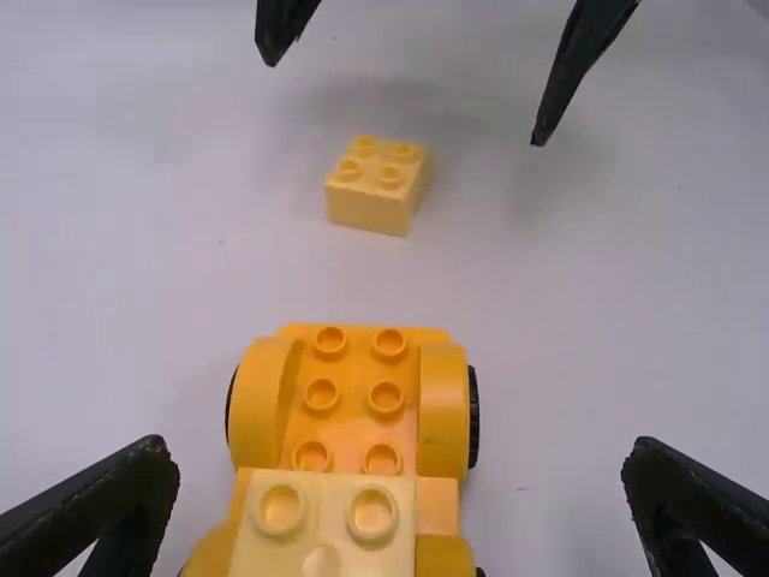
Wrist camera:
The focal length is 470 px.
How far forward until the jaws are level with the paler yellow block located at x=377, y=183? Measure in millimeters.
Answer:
103 millimeters
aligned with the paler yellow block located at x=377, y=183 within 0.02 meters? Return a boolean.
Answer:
False
